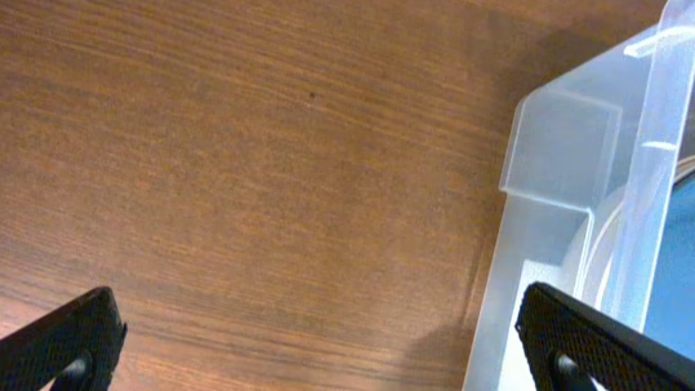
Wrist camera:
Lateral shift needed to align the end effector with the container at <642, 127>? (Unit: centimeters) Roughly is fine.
Taken left-right from the claw, the container at <642, 127> is located 12 cm to the right.
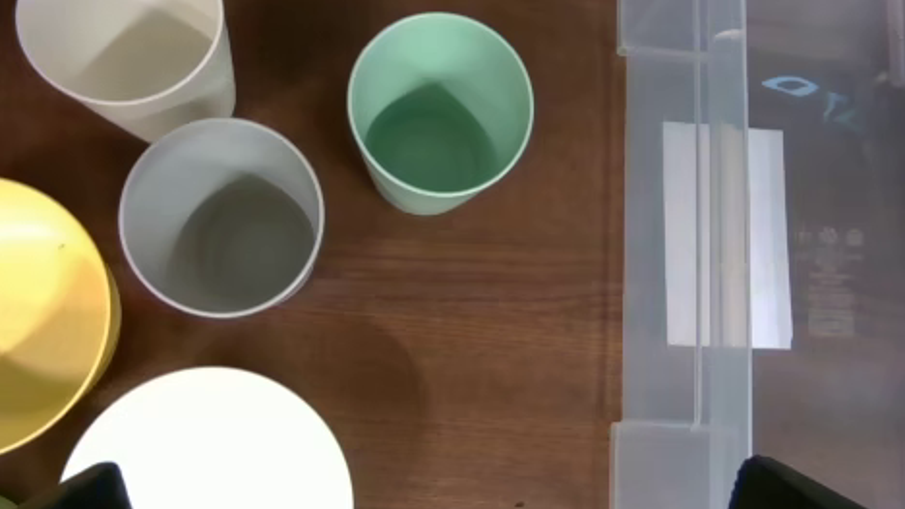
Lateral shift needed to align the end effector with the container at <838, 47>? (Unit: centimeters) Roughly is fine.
Taken left-right from the claw, the container at <838, 47> is located 24 cm to the right.
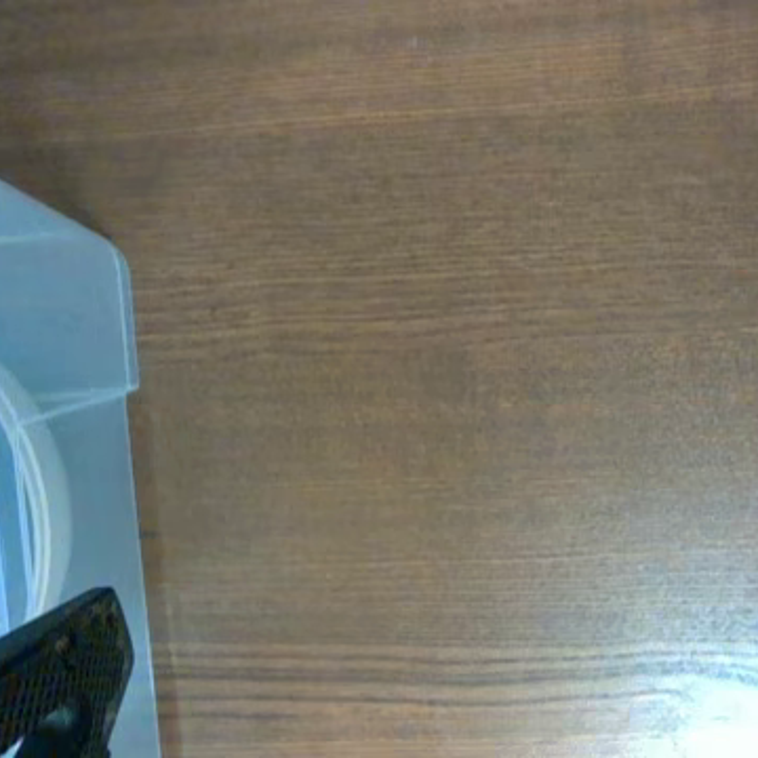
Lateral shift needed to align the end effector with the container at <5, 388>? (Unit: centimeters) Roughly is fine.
Taken left-right from the claw, the container at <5, 388> is located 14 cm to the left.
